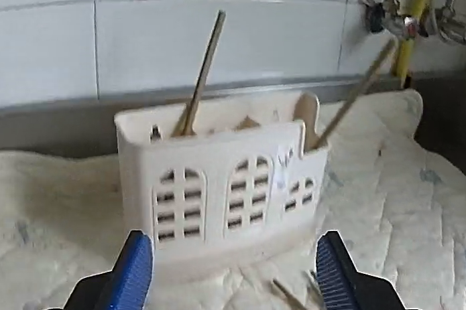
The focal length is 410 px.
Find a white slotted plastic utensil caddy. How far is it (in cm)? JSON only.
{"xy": [216, 197], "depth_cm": 33.5}
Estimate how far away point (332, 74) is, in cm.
57.6
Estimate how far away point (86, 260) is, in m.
0.363
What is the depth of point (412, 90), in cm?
60.7
